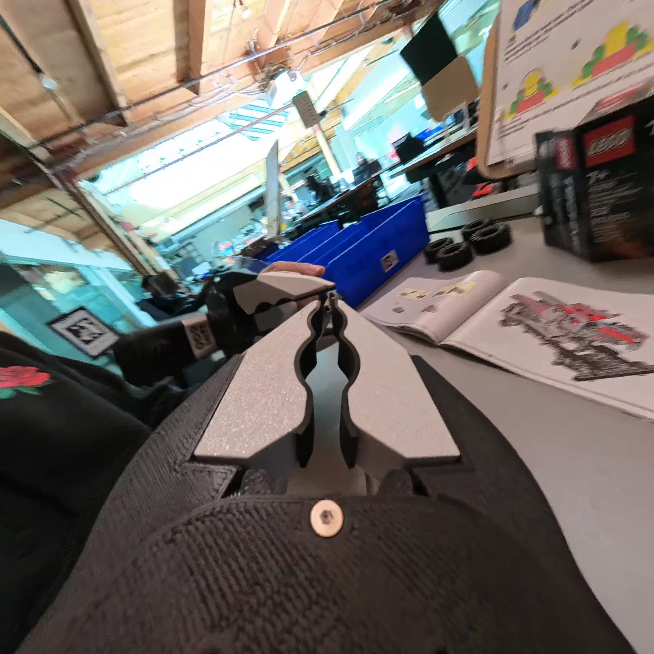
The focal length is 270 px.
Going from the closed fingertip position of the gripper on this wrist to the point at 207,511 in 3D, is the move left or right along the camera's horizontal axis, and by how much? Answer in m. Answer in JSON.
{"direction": "left", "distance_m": 0.022}

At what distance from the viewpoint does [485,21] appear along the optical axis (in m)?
4.458

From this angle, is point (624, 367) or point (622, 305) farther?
point (622, 305)

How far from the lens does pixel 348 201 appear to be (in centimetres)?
363.8

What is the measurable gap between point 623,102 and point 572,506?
322mm

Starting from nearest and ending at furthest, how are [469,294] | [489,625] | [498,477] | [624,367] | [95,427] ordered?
1. [489,625]
2. [498,477]
3. [624,367]
4. [95,427]
5. [469,294]

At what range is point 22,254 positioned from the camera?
376.1 cm

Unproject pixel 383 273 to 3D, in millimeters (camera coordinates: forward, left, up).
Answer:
(553, -114, 107)

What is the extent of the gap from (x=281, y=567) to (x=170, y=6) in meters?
5.158

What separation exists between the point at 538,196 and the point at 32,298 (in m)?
5.400

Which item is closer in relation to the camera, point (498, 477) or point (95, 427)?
point (498, 477)

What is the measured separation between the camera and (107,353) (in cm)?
169.8

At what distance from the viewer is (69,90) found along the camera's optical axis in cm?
328.5

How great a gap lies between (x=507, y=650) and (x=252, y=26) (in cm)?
602.6

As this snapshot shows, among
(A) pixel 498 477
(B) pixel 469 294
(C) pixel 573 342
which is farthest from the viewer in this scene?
(B) pixel 469 294

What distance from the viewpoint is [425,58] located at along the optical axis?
62.16 inches

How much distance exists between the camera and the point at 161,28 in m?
3.303

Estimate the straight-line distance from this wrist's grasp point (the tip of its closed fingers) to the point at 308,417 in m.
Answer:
0.089

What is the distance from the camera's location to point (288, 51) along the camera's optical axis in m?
4.717

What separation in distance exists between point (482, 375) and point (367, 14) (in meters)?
7.439

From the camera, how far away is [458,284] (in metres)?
0.371

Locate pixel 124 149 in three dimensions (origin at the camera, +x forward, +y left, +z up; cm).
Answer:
(404.9, 299.3, 262.1)

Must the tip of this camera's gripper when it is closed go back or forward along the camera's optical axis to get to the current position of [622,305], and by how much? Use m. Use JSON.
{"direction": "forward", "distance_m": 0.086}

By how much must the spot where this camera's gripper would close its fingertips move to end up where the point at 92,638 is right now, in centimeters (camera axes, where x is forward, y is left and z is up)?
(-11.5, 3.2, -5.7)

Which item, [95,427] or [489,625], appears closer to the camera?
[489,625]

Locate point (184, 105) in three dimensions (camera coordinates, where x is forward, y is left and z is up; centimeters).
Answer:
(425.5, 220.6, 343.6)

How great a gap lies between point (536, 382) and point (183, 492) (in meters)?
0.258
